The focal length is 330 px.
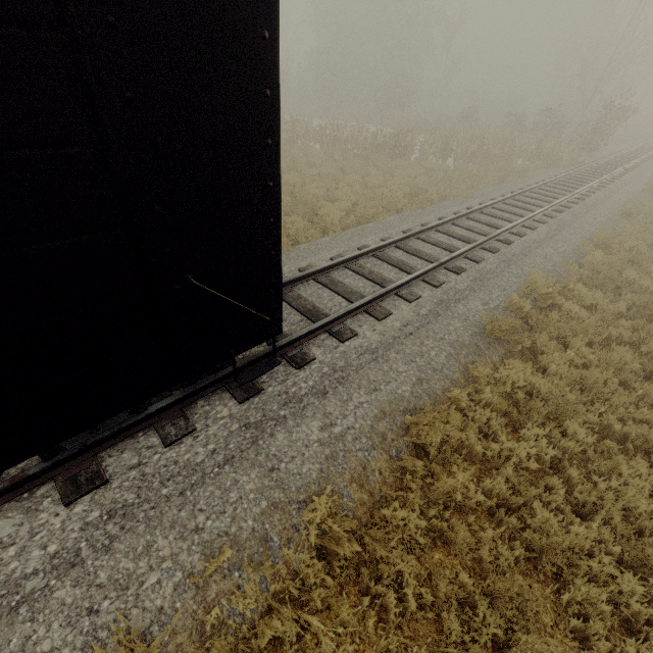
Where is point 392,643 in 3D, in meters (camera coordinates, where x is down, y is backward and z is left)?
(2.99, -3.08, -0.62)

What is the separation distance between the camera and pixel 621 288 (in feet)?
31.0

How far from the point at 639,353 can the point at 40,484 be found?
10348 millimetres

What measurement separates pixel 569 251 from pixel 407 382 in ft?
28.8

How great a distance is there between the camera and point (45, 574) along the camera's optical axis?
120 inches

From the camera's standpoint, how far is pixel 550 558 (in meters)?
3.81

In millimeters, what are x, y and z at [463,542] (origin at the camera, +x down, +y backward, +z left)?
(2441, -3693, -1552)

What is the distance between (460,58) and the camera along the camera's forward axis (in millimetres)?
34219

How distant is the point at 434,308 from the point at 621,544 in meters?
4.48

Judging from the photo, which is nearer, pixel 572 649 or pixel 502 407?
pixel 572 649

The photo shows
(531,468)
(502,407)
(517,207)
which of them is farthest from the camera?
(517,207)

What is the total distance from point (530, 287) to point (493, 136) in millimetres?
27831

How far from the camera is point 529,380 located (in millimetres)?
5898

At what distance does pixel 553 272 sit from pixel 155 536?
35.0 feet

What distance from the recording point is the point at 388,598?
11.7ft

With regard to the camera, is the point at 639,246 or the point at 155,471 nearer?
the point at 155,471

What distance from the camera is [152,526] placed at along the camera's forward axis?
3465 millimetres

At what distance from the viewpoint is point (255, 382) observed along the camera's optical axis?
192 inches

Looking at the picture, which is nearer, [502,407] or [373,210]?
[502,407]

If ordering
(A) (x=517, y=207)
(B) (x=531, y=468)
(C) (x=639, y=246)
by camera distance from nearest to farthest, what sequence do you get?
1. (B) (x=531, y=468)
2. (C) (x=639, y=246)
3. (A) (x=517, y=207)

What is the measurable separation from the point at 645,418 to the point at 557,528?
3.28 metres

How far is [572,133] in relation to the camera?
90.8ft

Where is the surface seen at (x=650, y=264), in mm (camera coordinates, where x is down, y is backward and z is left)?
(-1840, -9734, -9658)
